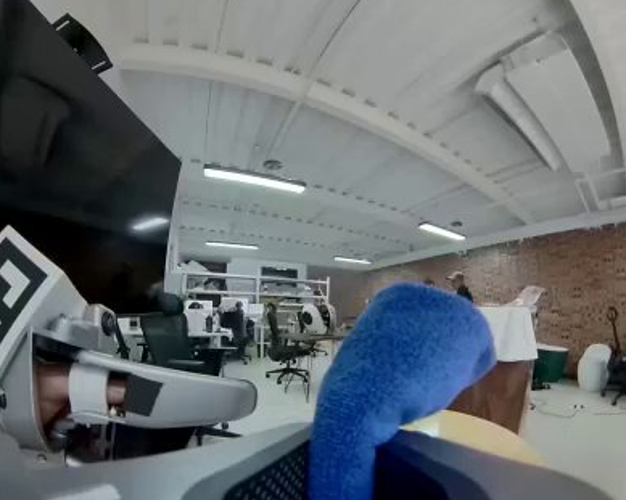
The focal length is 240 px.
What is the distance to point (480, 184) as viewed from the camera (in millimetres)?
2680

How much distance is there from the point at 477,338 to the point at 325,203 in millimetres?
3832

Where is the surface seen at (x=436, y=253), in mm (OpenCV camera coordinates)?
(2674, -10, 4910)

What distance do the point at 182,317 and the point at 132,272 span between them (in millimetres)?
1168

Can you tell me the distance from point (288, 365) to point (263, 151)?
286.2cm

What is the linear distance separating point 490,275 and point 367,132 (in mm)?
3454

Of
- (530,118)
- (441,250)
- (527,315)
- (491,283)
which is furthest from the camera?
(441,250)

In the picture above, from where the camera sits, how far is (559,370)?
2202mm

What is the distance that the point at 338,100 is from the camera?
1981 millimetres

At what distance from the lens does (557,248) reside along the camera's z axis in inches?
109.88

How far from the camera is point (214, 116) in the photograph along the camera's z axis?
235.1cm

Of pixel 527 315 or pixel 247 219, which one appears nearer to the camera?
pixel 527 315

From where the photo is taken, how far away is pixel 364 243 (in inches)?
202.34

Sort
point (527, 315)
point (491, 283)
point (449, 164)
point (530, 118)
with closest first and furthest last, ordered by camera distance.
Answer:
point (527, 315), point (530, 118), point (449, 164), point (491, 283)

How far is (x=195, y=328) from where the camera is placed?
248.4 centimetres

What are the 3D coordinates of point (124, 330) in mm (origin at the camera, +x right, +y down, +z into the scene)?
(-2114, 772, 2288)

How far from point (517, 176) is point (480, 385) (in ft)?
9.778

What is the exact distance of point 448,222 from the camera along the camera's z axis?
163.71 inches

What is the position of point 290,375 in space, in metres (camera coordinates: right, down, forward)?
(-0.364, 1.783, 3.191)

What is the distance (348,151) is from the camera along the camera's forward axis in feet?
9.186

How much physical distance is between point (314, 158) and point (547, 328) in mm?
4246

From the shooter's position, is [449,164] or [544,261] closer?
[449,164]

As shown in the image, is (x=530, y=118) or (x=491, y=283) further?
(x=491, y=283)
